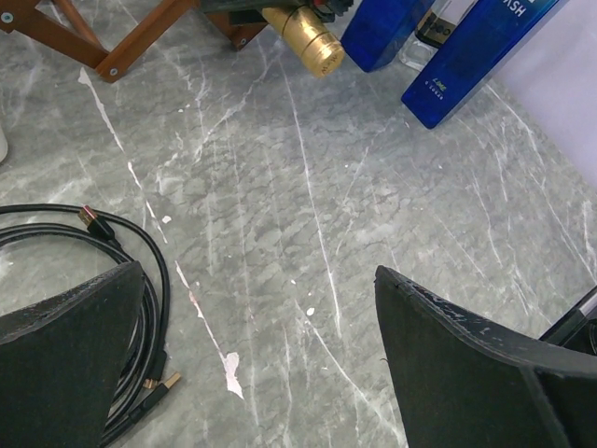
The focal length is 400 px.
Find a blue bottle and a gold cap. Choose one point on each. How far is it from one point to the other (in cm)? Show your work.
Blue bottle: at (498, 22), depth ≈ 41.0 cm
Gold cap: at (296, 22), depth ≈ 28.1 cm
Difference in the image plane ≈ 22.6 cm
Depth difference = 41.0 - 28.1 = 12.9 cm
Straight-line distance = sqrt(difference in the image plane^2 + depth difference^2) = sqrt(22.6^2 + 12.9^2) = 26.0 cm
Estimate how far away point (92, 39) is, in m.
0.374
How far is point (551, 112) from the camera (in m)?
0.645
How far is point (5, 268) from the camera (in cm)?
27.6
